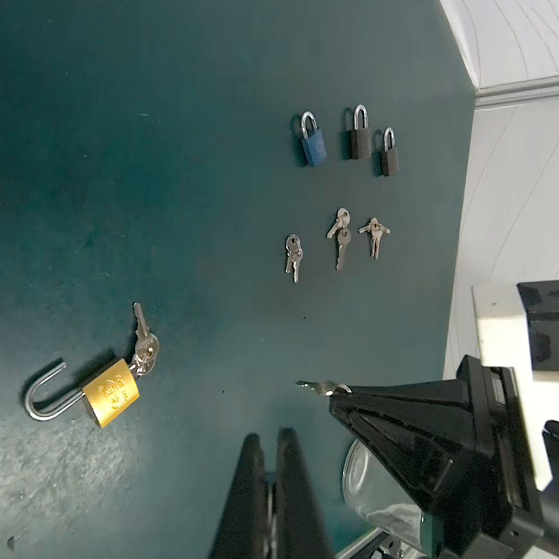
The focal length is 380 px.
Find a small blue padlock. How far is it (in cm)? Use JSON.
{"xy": [310, 141], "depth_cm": 32.7}
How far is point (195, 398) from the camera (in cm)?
26.0
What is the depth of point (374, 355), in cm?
47.3
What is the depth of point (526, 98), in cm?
77.0
